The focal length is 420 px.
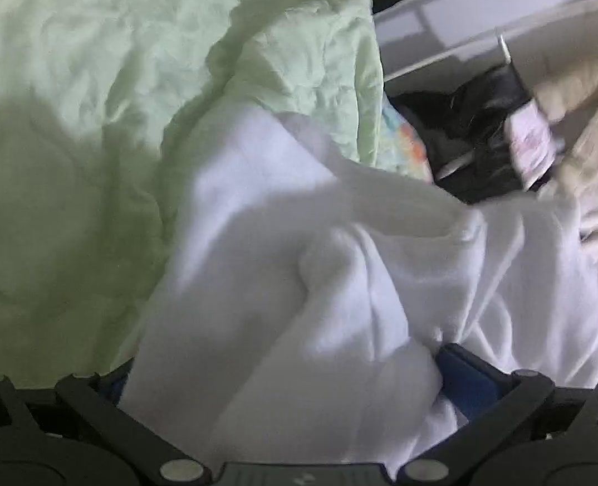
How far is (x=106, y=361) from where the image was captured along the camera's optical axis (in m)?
0.18

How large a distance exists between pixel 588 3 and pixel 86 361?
1.67m

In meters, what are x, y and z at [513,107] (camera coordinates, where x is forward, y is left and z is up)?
(1.171, -0.692, 0.444)

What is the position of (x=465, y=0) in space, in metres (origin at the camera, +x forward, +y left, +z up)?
(1.211, -0.585, 0.865)

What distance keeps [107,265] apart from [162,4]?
0.773 feet

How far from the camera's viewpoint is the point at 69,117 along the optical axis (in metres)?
0.20

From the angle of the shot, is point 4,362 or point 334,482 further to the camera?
point 4,362

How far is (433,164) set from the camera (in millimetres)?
1420

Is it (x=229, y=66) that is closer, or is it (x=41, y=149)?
(x=41, y=149)

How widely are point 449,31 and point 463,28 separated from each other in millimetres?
55

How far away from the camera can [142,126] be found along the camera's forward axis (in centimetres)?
24.8

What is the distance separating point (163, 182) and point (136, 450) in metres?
0.21

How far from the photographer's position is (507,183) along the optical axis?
52.66 inches

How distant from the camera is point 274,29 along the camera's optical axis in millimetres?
391

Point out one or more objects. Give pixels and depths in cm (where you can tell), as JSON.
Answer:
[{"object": "pale green quilt", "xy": [20, 102], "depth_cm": 17.4}, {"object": "white fleece garment", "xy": [352, 264]}]

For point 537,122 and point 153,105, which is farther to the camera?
point 537,122

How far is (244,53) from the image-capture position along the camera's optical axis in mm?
366

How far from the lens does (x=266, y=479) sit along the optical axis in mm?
61
